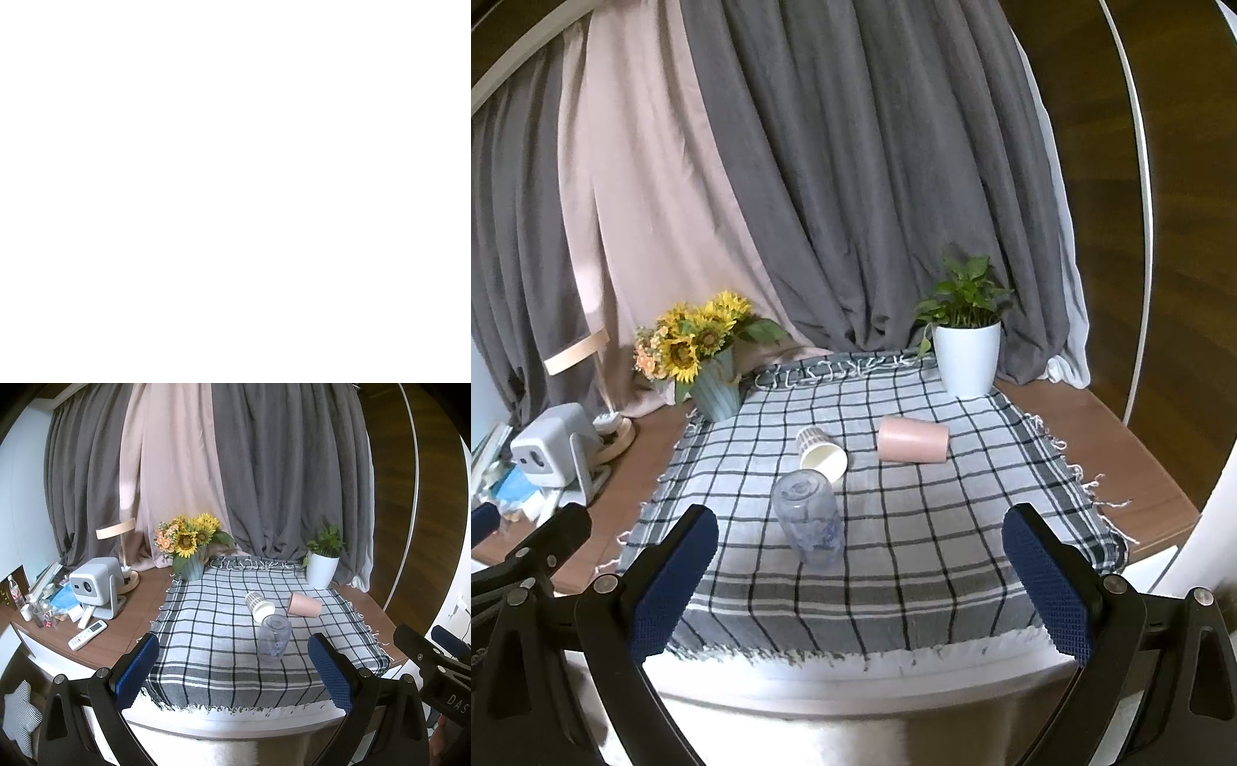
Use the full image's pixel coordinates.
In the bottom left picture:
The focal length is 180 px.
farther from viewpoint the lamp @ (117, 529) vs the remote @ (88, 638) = lamp
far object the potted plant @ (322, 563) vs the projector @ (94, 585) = potted plant
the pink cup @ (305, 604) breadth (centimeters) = 6.8
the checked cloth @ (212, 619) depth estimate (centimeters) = 56.0
